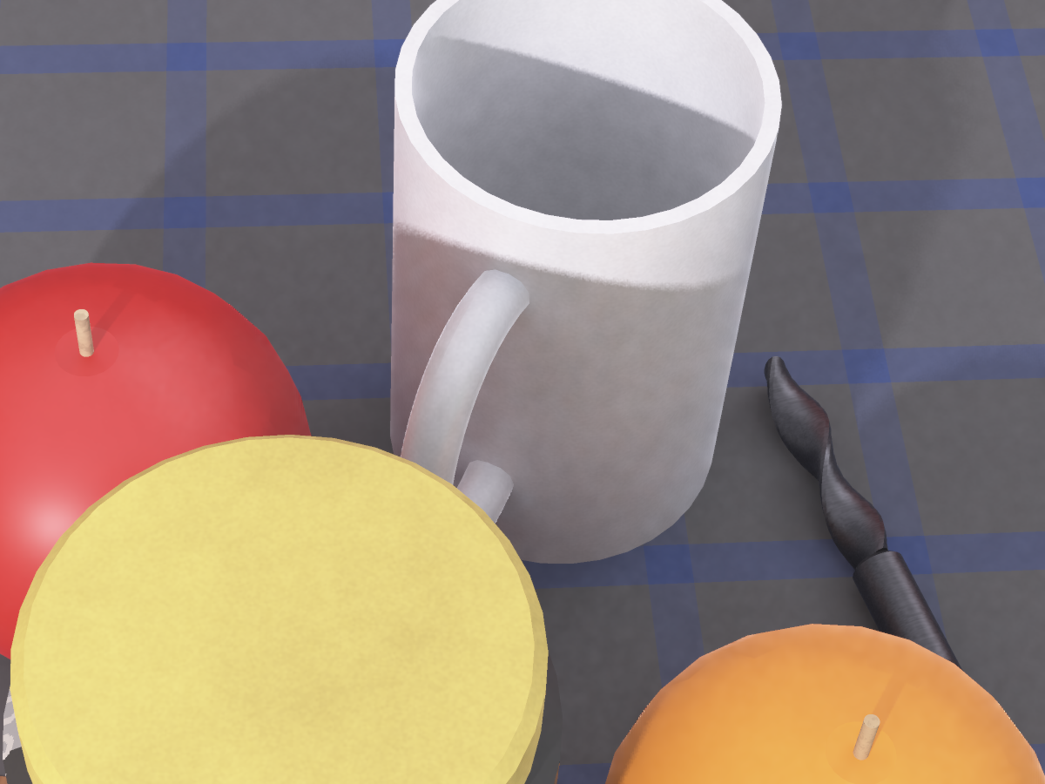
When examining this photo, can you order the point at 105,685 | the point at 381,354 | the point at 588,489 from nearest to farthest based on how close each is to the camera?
the point at 105,685 → the point at 588,489 → the point at 381,354

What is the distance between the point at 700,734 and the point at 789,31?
244 mm

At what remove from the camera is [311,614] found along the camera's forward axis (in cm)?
32.2

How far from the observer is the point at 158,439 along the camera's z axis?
408mm

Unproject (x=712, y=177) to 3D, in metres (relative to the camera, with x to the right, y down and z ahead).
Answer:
(0.037, -0.042, 0.458)

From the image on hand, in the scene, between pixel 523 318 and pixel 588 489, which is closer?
pixel 523 318

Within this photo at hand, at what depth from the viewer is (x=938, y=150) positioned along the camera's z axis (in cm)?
55.3

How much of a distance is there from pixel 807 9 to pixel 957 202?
6.9 centimetres

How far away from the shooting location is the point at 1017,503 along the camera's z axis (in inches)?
19.38

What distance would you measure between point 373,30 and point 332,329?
93 millimetres

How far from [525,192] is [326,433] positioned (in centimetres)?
6.6

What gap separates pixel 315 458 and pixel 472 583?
0.031 metres

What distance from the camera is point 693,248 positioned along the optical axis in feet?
1.337

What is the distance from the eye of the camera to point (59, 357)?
41.2 centimetres

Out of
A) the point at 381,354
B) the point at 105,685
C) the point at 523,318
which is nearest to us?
the point at 105,685

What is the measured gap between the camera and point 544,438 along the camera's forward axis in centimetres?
44.3

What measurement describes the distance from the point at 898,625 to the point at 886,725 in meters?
0.088

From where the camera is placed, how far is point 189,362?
41.6 centimetres

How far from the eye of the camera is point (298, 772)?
30.7 centimetres

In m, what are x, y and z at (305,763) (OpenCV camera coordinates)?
(-0.028, 0.049, 0.308)

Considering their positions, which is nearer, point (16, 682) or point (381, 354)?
point (16, 682)

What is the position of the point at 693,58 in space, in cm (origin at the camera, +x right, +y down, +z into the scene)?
(3.2, -6.3, 44.3)
